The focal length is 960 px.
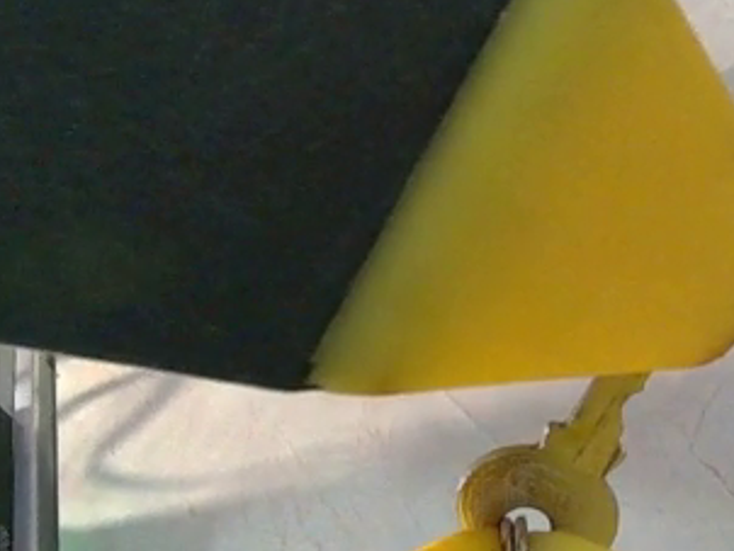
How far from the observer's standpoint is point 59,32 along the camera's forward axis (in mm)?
53

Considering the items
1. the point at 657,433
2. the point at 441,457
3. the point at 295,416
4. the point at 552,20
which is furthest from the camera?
the point at 295,416

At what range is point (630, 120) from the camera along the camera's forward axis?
0.058 meters

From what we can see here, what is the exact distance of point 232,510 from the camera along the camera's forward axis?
37.2 cm

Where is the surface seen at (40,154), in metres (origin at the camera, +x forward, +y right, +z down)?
(0.056, -0.018, -0.007)

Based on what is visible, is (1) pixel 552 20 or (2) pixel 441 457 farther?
(2) pixel 441 457

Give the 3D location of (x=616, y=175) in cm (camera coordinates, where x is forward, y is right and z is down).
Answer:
(6.0, 1.6, -0.6)

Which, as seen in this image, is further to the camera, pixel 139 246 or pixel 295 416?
pixel 295 416

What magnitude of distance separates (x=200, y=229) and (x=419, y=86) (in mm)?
15

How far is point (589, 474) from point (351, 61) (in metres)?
0.050

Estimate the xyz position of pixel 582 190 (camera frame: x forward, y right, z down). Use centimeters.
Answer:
(5.9, 1.4, -0.5)

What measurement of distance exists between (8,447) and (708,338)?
1.359 ft

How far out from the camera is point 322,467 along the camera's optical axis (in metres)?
0.369

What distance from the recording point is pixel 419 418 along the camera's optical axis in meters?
0.366

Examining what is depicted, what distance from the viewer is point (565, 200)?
0.059 m

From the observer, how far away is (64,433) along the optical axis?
1.444ft

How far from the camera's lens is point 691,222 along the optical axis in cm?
6.6

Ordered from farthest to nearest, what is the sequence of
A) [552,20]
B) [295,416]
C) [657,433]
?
1. [295,416]
2. [657,433]
3. [552,20]

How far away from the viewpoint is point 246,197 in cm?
5.8

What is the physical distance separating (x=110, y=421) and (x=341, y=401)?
0.364ft

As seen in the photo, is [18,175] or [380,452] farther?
[380,452]

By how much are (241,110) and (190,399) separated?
14.92 inches

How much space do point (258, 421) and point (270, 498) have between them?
0.041 metres
